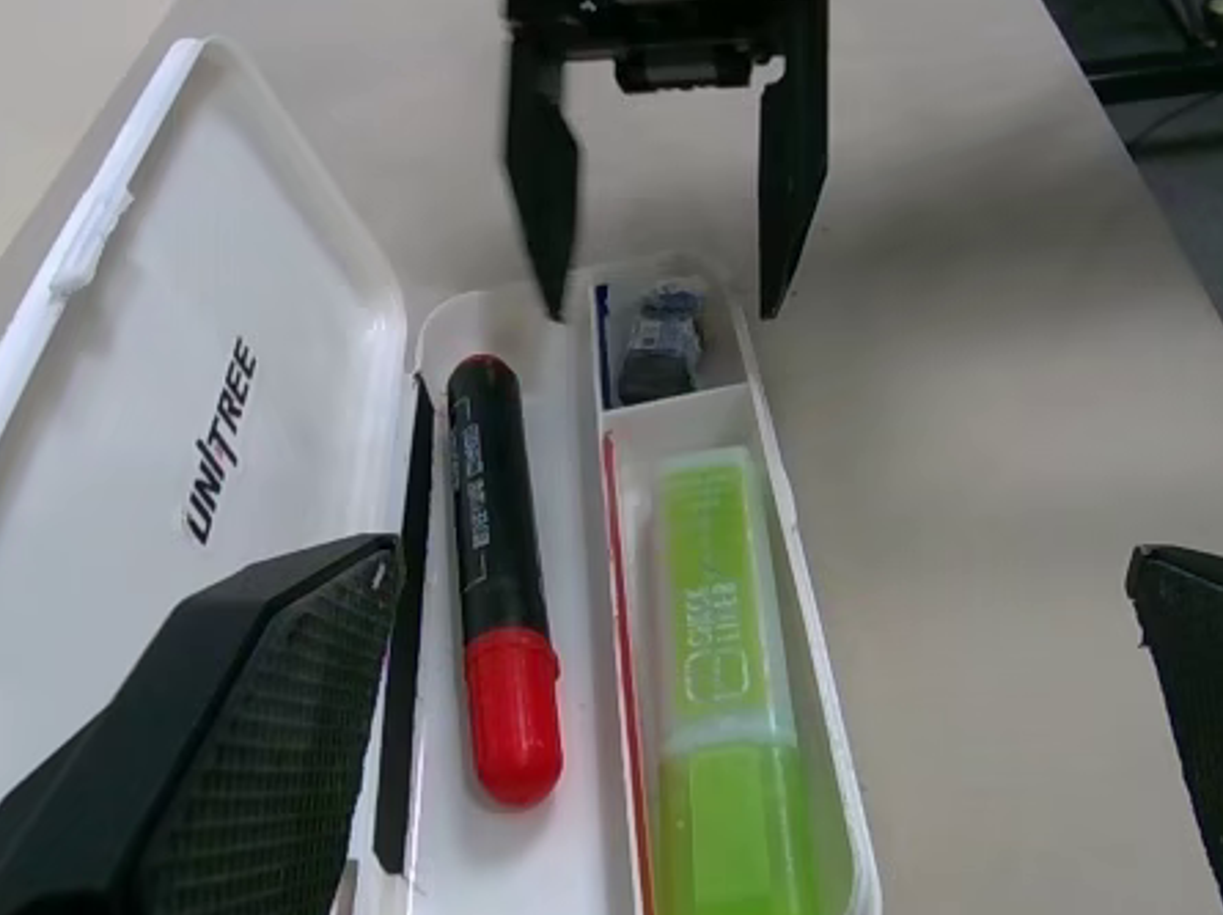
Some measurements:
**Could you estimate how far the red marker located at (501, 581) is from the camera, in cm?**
22.3 centimetres

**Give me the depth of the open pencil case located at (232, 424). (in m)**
0.206 metres

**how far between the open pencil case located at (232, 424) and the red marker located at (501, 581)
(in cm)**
6.0 centimetres

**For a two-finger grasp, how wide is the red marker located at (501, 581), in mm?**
17 millimetres

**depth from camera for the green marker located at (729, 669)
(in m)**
0.207 metres

